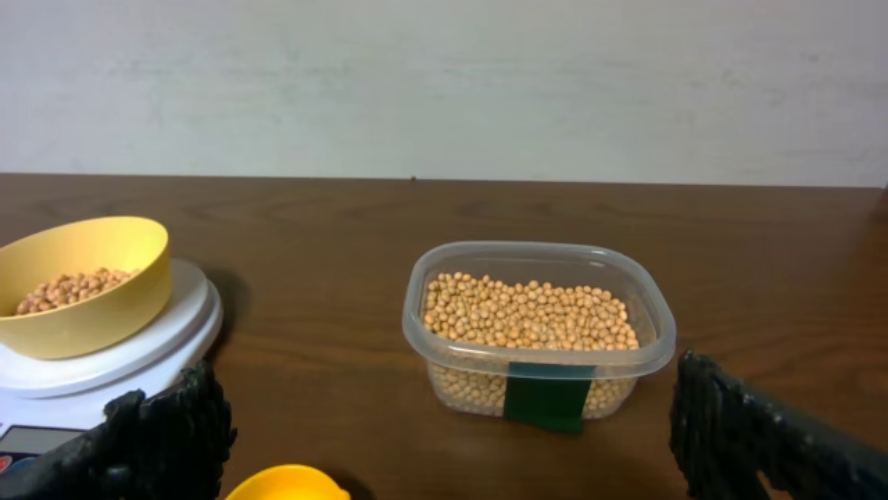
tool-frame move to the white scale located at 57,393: left: 9.2 inches / down: 4.9 inches / forward: 5.4 inches
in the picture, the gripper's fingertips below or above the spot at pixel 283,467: above
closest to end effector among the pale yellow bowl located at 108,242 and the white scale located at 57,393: white scale
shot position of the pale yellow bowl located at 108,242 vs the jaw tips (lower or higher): higher
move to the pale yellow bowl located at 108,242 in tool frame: left: 10.0 inches / down: 2.6 inches / forward: 9.3 inches
